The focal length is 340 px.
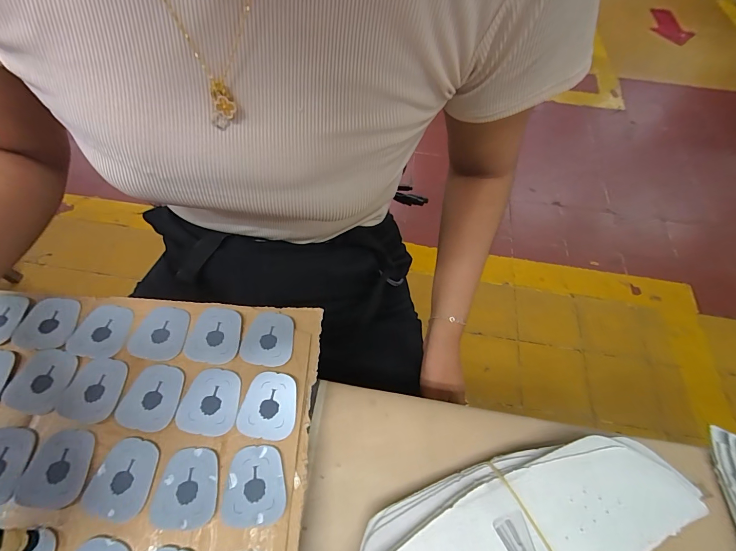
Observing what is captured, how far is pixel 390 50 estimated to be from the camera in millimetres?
181

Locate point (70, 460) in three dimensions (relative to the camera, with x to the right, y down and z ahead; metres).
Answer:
(-0.171, 0.106, 0.195)

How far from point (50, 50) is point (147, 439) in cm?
21.6

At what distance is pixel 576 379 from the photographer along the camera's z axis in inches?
40.13

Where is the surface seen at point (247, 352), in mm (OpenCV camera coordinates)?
(-82, 53, 232)

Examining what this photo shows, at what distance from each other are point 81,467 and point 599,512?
290 millimetres

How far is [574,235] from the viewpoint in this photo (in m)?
1.280

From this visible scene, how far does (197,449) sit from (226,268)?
0.643 ft

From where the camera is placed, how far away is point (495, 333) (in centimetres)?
108.5

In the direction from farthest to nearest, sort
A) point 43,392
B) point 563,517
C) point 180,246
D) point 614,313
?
point 614,313 > point 180,246 > point 43,392 > point 563,517

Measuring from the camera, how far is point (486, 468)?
8.30 inches

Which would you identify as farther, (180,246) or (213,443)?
(180,246)

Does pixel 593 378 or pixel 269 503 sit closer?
pixel 269 503

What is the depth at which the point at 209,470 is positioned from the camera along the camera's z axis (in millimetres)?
194

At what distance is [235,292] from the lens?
0.365 m

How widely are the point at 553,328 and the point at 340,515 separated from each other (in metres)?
1.063

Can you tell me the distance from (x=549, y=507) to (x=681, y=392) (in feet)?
3.802

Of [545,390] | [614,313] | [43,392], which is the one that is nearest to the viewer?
[43,392]

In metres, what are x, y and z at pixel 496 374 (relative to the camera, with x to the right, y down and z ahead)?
(0.387, 0.298, 1.022)

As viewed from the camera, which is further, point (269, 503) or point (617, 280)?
point (617, 280)

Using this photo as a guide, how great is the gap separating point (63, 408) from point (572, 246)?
141.1 cm

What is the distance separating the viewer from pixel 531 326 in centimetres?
109.6

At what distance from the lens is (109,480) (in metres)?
0.190
